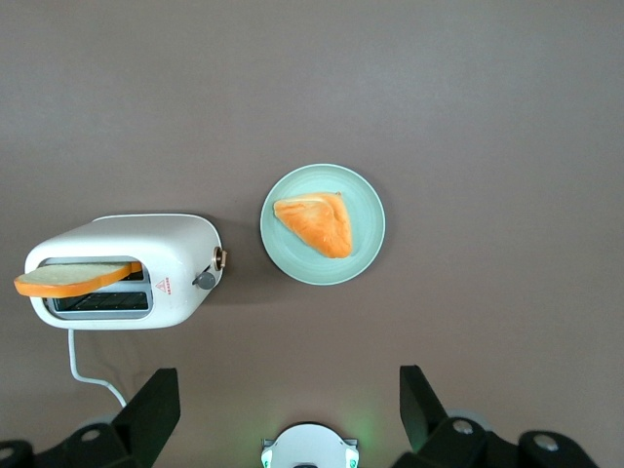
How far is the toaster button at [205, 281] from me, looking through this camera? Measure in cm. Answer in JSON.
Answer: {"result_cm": 49.8}
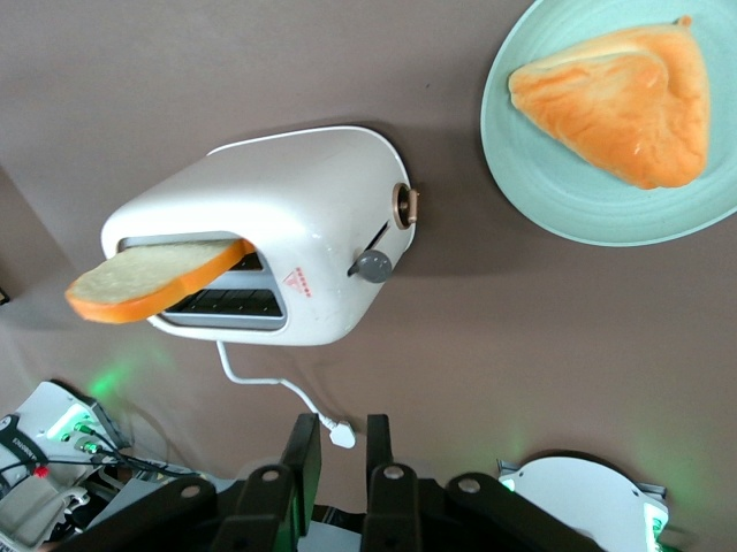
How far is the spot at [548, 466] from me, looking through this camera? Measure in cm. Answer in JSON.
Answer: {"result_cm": 52.3}
